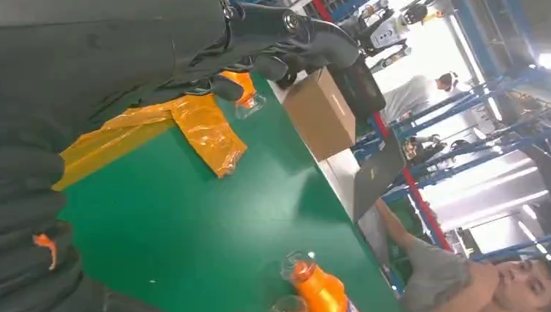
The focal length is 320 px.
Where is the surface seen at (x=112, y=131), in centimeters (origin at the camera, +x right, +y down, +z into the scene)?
(-18.4, -2.8, 35.7)

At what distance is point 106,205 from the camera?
31.0 centimetres

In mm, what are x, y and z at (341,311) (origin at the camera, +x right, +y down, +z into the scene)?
(106, 249, 504)

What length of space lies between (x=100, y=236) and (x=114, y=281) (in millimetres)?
42

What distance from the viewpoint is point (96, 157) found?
325 mm

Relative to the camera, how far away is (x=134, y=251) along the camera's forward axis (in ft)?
1.030

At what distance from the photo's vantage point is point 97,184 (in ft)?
1.027

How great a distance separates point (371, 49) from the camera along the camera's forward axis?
3.572 meters

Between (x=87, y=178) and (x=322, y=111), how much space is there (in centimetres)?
68.8

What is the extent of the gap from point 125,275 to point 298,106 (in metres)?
0.695

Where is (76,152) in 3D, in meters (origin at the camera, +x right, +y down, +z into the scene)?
(-0.194, -0.003, 0.308)

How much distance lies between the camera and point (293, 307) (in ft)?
1.433

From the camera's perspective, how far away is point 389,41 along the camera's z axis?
11.385ft

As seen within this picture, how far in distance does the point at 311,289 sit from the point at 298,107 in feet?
1.776

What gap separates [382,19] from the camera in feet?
11.328

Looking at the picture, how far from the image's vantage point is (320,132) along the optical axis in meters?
0.922
